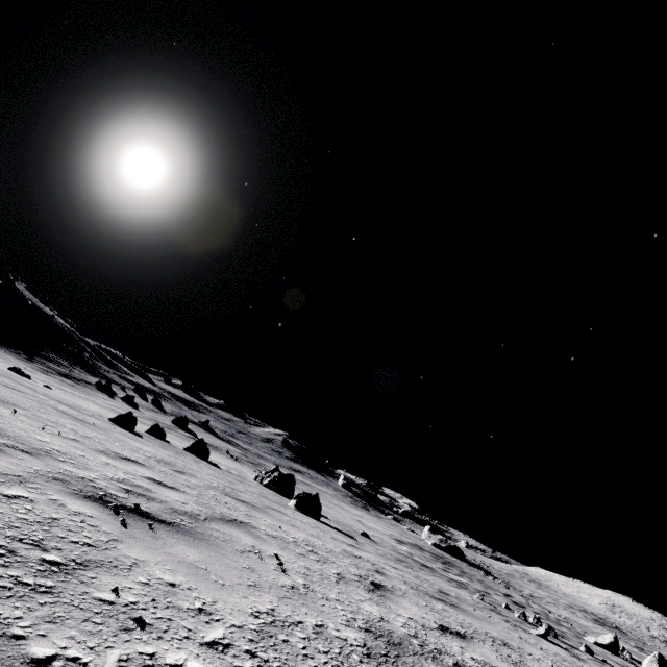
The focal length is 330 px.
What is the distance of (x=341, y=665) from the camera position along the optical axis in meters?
1.90

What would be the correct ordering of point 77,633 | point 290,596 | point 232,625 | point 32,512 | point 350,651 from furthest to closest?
point 290,596, point 350,651, point 32,512, point 232,625, point 77,633

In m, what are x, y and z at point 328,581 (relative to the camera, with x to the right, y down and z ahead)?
(-0.05, 2.70, 3.64)

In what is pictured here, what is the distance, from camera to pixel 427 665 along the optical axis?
8.29ft

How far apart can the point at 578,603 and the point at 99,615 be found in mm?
102930

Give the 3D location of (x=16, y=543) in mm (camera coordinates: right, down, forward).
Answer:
(-1519, 1005, 1597)

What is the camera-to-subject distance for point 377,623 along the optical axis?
296 centimetres

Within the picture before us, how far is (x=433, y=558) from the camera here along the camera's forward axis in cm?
2748

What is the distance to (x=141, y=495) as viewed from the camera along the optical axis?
11.5ft

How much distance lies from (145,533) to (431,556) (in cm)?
3365

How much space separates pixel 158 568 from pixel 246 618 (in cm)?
61

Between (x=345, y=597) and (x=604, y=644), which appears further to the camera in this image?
(x=604, y=644)

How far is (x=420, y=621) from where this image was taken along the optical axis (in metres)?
3.75

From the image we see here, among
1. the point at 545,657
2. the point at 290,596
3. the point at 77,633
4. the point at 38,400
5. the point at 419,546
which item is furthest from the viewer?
the point at 419,546

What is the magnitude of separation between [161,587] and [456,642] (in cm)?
347

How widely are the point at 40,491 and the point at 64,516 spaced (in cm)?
41

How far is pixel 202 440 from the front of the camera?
650 inches

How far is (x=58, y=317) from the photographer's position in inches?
2480

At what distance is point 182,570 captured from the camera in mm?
2168

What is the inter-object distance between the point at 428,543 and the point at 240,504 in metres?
59.4

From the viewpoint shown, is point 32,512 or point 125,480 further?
point 125,480

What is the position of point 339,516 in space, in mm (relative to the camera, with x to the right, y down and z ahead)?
(390, 12460, 22719)

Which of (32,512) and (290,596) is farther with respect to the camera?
(290,596)
